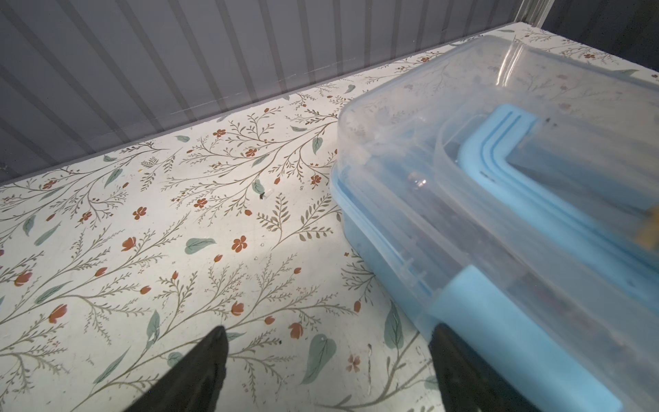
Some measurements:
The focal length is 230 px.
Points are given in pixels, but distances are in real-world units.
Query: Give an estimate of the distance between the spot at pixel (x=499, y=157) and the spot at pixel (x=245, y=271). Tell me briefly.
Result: Approximately 8.2 inches.
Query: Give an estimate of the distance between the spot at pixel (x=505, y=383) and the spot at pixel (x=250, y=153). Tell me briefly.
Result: Approximately 12.5 inches.
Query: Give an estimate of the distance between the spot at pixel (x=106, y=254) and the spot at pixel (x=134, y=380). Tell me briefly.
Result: Approximately 5.4 inches.
